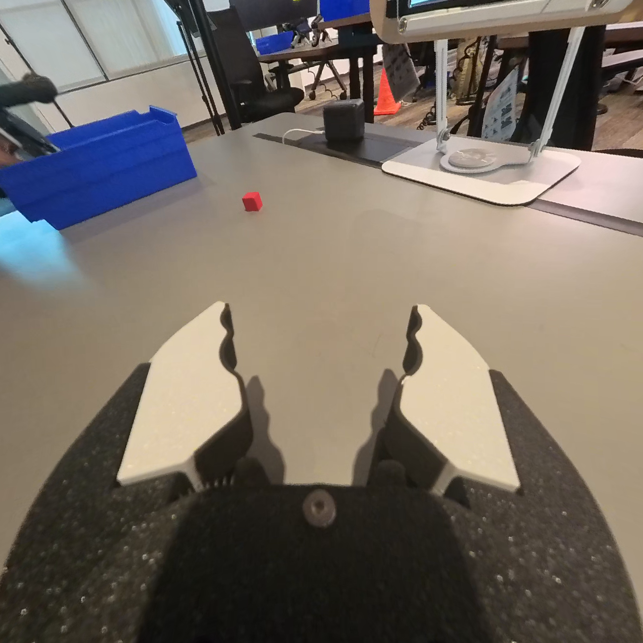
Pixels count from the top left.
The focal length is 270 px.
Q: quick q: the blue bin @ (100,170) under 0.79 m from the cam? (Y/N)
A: Y
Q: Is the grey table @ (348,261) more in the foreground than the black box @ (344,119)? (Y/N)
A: Y
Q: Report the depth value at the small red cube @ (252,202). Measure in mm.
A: 398
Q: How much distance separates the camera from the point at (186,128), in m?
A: 4.295
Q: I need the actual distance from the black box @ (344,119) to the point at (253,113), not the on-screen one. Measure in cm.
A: 223.9
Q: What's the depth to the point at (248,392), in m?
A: 0.208
